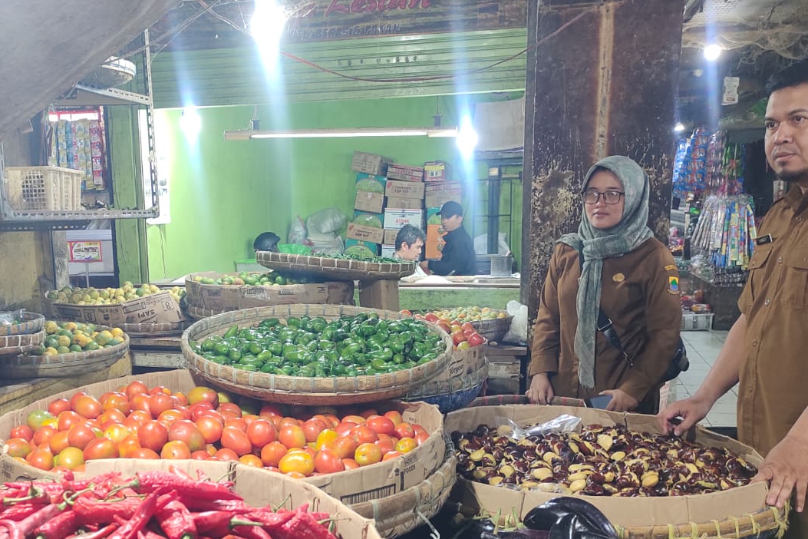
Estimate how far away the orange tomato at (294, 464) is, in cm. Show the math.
Endpoints: (278, 464), (314, 464)
True size ≈ 12.8 cm
Size in the image = 314 − 278 = 36 px
Focal length ≈ 780 px
Depth = focal length × true size ÷ size in the image = 780 × 12.8 ÷ 36 = 277.3 cm
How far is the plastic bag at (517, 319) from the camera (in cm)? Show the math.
Endpoints: (519, 301), (514, 343)
True size ≈ 34.6 cm
Size in the image = √((519 − 514)² + (343 − 301)²) = 42 px
Depth = focal length × true size ÷ size in the image = 780 × 34.6 ÷ 42 = 642.6 cm
